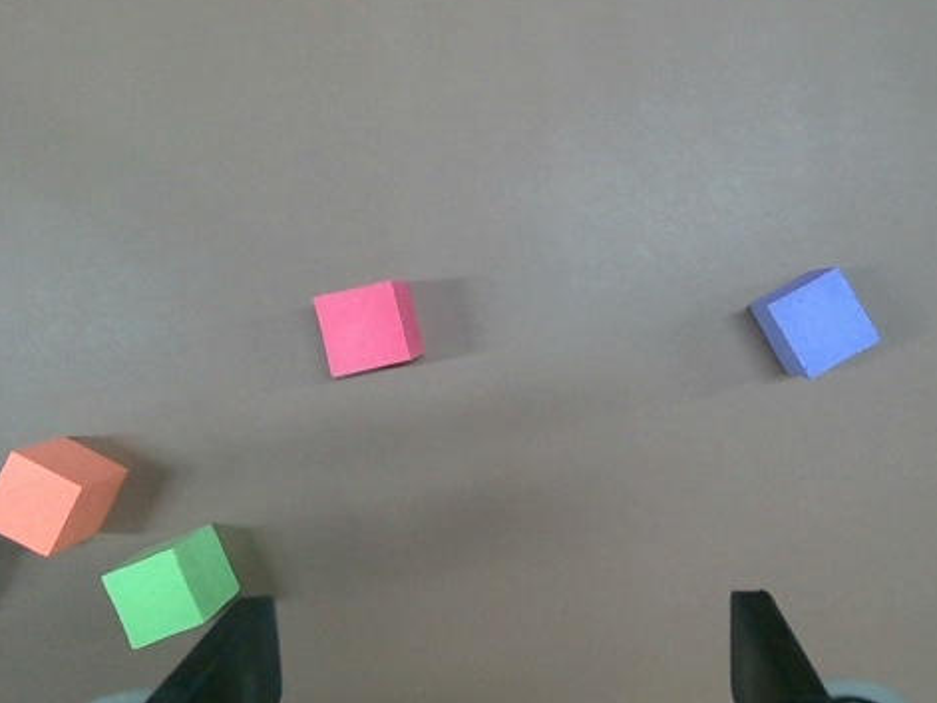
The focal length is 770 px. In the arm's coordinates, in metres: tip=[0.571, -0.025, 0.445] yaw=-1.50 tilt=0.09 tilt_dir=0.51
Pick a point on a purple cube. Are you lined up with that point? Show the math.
Purple cube: pixel (816, 325)
Spot straight below the gripper: (562, 381)
Gap right in the image ~ 0.184 m
Gap up in the image ~ 0.044 m
Image right, in the arm's axes = (cos(yaw), sin(yaw)) = (cos(-1.50), sin(-1.50)) = (0.071, -0.997)
Image up, in the arm's axes = (-sin(yaw), cos(yaw)) = (0.997, 0.071)
Move = gap right * image right + gap up * image up = 0.184 * (0.071, -0.997) + 0.044 * (0.997, 0.071) = (0.057, -0.180) m
New position = tip + move = (0.571, -0.025) + (0.057, -0.180) = (0.628, -0.205) m
Distance to move = sqrt(0.057**2 + (-0.180)**2) = 0.189 m
Lined up (within 0.02 m)? 0.189 >= 0.02, so no
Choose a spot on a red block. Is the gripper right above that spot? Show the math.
Red block: pixel (369, 325)
Spot straight below the gripper: (562, 381)
Gap right in the image ~ -0.136 m
Gap up in the image ~ 0.049 m
Image right, in the arm's axes = (cos(yaw), sin(yaw)) = (cos(-1.50), sin(-1.50)) = (0.071, -0.997)
Image up, in the arm's axes = (-sin(yaw), cos(yaw)) = (0.997, 0.071)
Move = gap right * image right + gap up * image up = -0.136 * (0.071, -0.997) + 0.049 * (0.997, 0.071) = (0.039, 0.139) m
New position = tip + move = (0.571, -0.025) + (0.039, 0.139) = (0.610, 0.114) m
Distance to move = sqrt(0.039**2 + 0.139**2) = 0.144 m
Lined up (within 0.02 m)? 0.144 >= 0.02, so no
